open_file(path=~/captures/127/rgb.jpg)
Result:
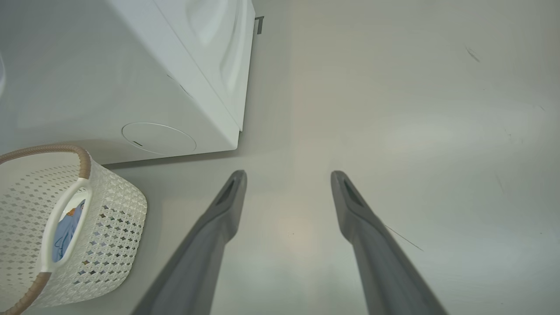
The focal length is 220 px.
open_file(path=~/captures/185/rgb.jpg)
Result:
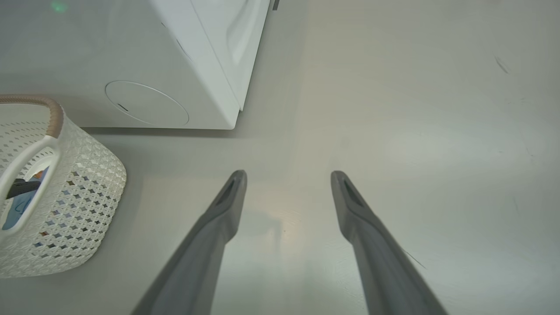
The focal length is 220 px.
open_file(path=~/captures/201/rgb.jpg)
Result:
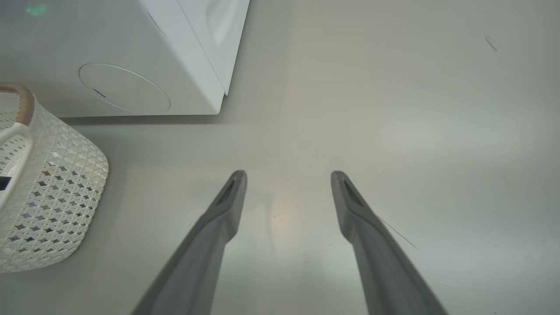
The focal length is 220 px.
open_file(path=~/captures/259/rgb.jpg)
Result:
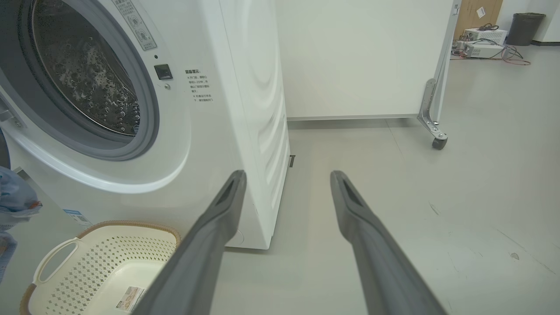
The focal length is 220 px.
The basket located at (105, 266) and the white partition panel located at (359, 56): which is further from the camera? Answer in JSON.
{"result": "white partition panel"}
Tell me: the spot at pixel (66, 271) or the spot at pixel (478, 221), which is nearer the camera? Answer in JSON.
{"result": "spot at pixel (66, 271)"}
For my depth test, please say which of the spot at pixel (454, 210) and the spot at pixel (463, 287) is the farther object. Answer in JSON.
{"result": "spot at pixel (454, 210)"}
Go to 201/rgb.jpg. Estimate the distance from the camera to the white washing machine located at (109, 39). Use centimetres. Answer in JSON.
{"result_cm": 22}
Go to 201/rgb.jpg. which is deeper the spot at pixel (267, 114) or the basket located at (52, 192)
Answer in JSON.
{"result": "spot at pixel (267, 114)"}
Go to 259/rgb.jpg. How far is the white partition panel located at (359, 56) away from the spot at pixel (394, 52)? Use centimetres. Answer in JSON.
{"result_cm": 14}
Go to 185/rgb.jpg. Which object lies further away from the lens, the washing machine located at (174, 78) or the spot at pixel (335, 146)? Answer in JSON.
{"result": "spot at pixel (335, 146)"}
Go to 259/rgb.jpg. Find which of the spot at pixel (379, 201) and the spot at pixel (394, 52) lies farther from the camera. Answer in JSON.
{"result": "spot at pixel (394, 52)"}
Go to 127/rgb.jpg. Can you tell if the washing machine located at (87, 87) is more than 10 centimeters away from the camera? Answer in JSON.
{"result": true}
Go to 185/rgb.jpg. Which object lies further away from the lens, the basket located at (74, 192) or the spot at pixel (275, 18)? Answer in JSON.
{"result": "spot at pixel (275, 18)"}
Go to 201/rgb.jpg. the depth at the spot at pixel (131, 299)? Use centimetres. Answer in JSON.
{"result_cm": 28}
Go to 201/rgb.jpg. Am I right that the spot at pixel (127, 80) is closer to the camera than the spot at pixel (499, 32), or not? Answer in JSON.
{"result": true}
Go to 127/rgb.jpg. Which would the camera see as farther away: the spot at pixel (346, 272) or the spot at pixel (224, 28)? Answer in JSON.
{"result": "spot at pixel (224, 28)"}
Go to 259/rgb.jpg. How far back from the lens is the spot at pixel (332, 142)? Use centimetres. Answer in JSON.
{"result_cm": 105}
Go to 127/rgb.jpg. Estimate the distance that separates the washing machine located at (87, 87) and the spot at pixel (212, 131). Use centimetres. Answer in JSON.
{"result_cm": 16}
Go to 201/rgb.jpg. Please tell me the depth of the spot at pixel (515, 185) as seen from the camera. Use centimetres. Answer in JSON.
{"result_cm": 27}
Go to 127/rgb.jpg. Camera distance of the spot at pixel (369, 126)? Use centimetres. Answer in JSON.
{"result_cm": 40}
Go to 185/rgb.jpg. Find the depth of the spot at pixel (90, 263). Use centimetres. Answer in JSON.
{"result_cm": 33}
